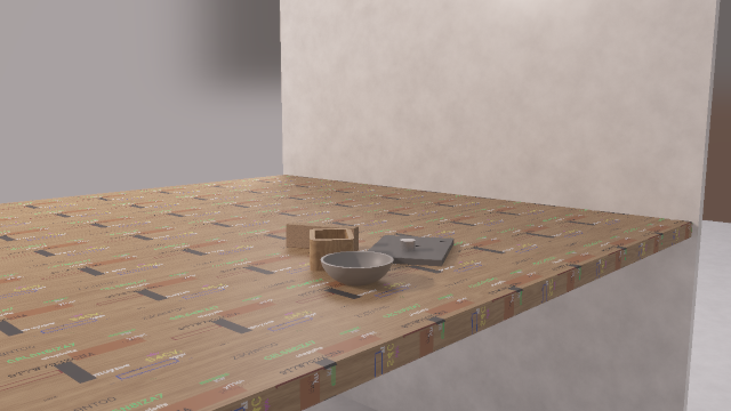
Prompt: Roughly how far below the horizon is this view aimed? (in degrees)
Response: 9

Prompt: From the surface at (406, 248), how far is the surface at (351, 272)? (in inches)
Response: 7.1

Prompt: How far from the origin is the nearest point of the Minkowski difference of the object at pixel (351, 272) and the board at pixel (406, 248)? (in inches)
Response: 2.3

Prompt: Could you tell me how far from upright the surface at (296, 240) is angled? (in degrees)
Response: 0

